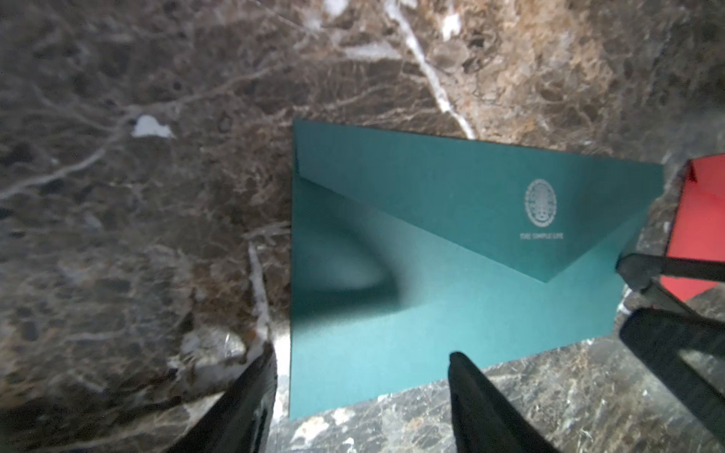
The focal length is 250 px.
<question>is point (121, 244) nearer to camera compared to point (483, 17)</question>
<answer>yes</answer>
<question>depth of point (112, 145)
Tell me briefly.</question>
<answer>Roughly 6.7 centimeters from the viewpoint.</answer>
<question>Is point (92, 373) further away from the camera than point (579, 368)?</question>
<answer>no</answer>
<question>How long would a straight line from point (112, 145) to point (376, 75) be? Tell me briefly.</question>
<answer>Around 7.9 centimeters.</answer>
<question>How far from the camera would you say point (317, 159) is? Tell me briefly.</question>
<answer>Around 8.4 centimeters.</answer>
